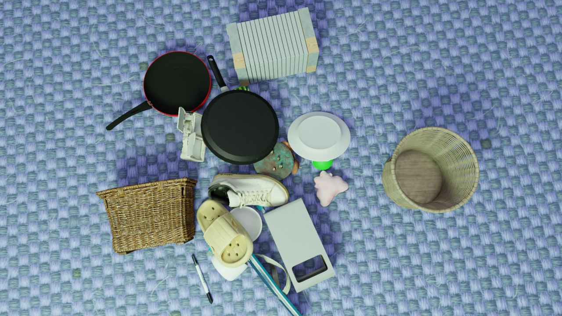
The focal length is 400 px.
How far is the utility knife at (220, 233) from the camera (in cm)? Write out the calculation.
Edge pixels: (232, 217), (209, 246)
Real size across the line of sight ≈ 11.0 cm
Size in pixels = sqrt((232 - 209)^2 + (246 - 217)^2) = 37 px
Depth = focal length * real size / size in pixels = 400 * 11.0 / 37 = 118.9 cm
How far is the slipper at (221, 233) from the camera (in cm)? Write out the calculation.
Edge pixels: (201, 204), (245, 263)
Real size across the line of sight ≈ 20.3 cm
Size in pixels = sqrt((245 - 201)^2 + (263 - 204)^2) = 74 px
Depth = focal length * real size / size in pixels = 400 * 20.3 / 74 = 109.7 cm
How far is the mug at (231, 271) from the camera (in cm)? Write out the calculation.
Edge pixels: (211, 258), (247, 267)
Real size across the line of sight ≈ 10.6 cm
Size in pixels = sqrt((247 - 211)^2 + (267 - 258)^2) = 37 px
Depth = focal length * real size / size in pixels = 400 * 10.6 / 37 = 114.6 cm
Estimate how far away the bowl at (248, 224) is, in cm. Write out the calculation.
Edge pixels: (233, 208), (256, 239)
Real size across the line of sight ≈ 11.4 cm
Size in pixels = sqrt((256 - 233)^2 + (239 - 208)^2) = 39 px
Depth = focal length * real size / size in pixels = 400 * 11.4 / 39 = 116.9 cm
